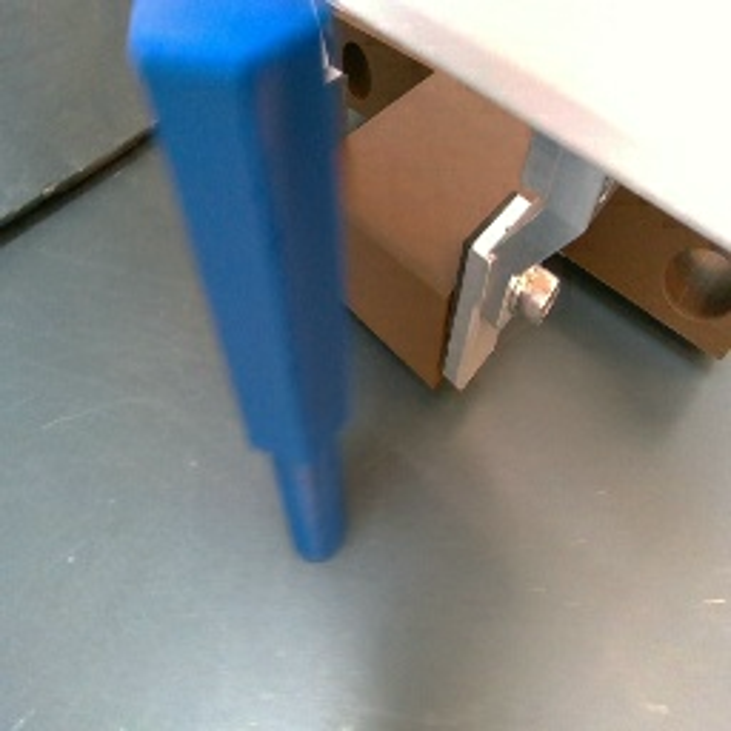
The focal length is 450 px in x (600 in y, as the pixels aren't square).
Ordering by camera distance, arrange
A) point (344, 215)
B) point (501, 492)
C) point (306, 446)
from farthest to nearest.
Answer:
1. point (344, 215)
2. point (501, 492)
3. point (306, 446)

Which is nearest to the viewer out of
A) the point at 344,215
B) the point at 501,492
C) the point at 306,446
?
the point at 306,446

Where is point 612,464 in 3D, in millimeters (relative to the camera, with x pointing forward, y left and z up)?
(131, -76, -21)

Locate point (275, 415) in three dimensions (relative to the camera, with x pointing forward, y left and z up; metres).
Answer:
(0.075, 0.014, -0.006)

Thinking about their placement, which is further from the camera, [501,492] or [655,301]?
[655,301]

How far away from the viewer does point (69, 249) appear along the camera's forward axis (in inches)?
7.29

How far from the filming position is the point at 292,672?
0.351ft

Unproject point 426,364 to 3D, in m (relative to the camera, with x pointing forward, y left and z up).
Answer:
(0.147, -0.023, 0.001)

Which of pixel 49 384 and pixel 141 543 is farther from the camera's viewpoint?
pixel 49 384

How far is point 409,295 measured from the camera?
0.139 metres

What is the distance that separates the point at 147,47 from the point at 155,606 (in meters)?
0.105

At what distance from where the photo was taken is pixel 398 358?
6.00 inches

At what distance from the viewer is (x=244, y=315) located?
0.202ft

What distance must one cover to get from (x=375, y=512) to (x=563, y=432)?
61mm

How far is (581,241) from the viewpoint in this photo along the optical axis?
6.69 inches

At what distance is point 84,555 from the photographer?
0.401ft

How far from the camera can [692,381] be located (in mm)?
144

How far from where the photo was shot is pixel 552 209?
10.5 centimetres

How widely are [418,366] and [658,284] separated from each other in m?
0.091

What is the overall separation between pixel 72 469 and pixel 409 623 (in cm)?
10.6

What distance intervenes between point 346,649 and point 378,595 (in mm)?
13

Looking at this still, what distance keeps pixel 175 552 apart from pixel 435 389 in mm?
85

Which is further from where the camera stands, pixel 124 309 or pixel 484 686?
pixel 124 309
